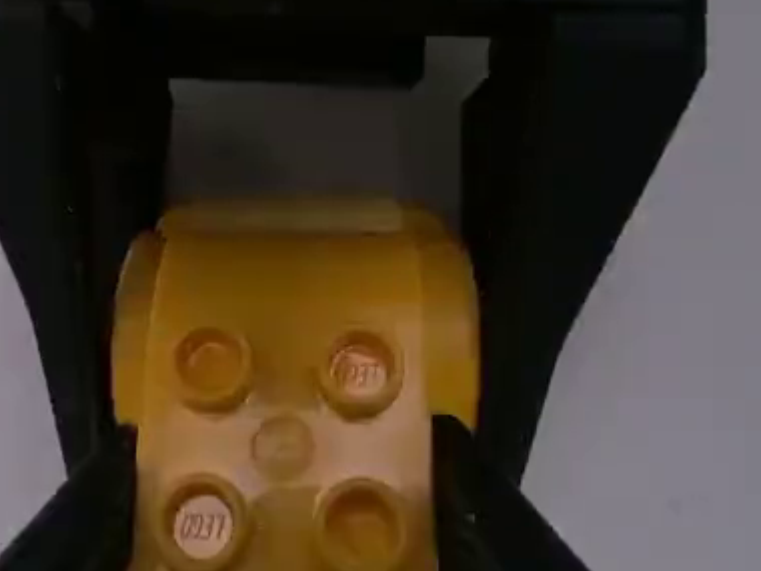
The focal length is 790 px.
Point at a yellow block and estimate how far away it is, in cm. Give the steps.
Position in the image: (293, 339)
Edges: (139, 428), (429, 428)
Apparent span = 429 − 139 = 290 px
Physical span ≈ 3.2 cm
Depth = focal length × physical span / apparent span = 790 × 3.2 / 290 = 8.7 cm
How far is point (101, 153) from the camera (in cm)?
11.8
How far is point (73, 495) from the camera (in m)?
0.072
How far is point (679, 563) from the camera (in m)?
0.125
